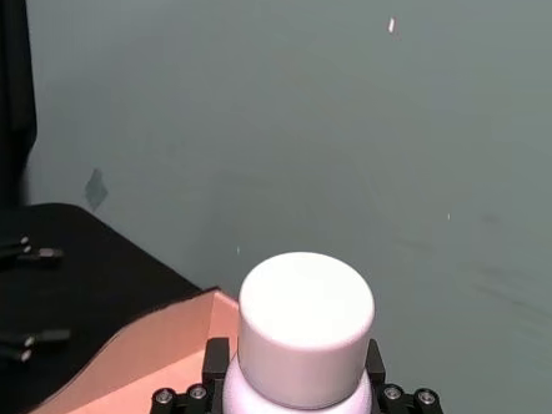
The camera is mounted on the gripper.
How far is the cap at 309,318 from me, looking through this camera?
a: 118 millimetres b: 80 millimetres c: 54 millimetres
Answer:
a: 118 millimetres
From the camera, how far is pixel 211,271?
a: 1045 millimetres b: 655 millimetres c: 1667 millimetres
Answer:
b: 655 millimetres
Depth estimate for pixel 91,326, please.
a: 1988 millimetres b: 551 millimetres c: 1046 millimetres
Answer:
b: 551 millimetres
Quick one: depth of pixel 450,395?
a: 4283 millimetres b: 457 millimetres c: 2031 millimetres d: 963 millimetres
Answer:
b: 457 millimetres
what depth is pixel 83,407 at
a: 177 millimetres b: 326 millimetres
Answer:
b: 326 millimetres
Judge whether pixel 156,293 lies more than 1000 millimetres away from the camera.
a: Yes b: No
Answer:
b: No
